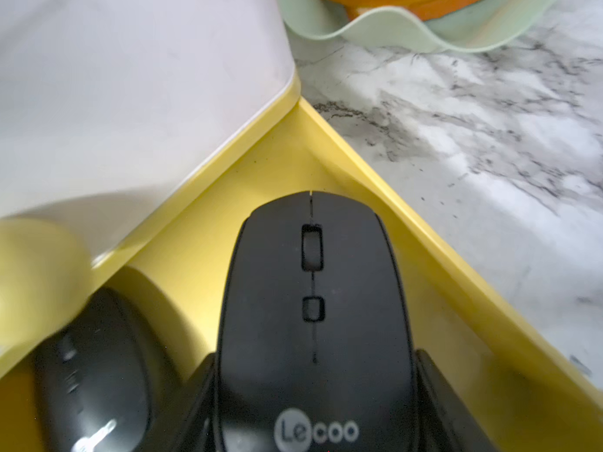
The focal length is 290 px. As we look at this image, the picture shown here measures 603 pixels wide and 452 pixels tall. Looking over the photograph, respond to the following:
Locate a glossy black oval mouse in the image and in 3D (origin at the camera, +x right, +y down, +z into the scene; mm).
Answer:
(314, 271), at (4, 13, 89)

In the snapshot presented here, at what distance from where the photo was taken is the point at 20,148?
0.213 feet

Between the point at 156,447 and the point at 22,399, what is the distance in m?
0.13

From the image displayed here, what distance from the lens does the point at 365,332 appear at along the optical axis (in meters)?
0.08

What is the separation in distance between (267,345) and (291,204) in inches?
1.63

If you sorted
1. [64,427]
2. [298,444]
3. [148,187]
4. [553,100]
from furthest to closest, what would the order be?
[553,100]
[64,427]
[148,187]
[298,444]

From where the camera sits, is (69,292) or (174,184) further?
(174,184)

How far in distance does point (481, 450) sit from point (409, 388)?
0.71 inches

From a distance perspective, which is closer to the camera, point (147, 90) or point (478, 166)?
point (147, 90)

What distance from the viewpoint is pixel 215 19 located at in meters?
0.07

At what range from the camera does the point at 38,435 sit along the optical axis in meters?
0.14

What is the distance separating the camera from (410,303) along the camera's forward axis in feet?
0.49

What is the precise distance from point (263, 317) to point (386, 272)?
0.127 feet

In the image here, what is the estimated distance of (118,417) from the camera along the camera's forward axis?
130mm

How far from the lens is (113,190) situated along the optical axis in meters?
0.09

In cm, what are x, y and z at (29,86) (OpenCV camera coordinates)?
(-5.5, -2.6, 5.9)

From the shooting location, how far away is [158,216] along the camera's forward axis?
0.10m

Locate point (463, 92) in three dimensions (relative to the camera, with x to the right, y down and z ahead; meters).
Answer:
(0.099, -0.076, 0.171)
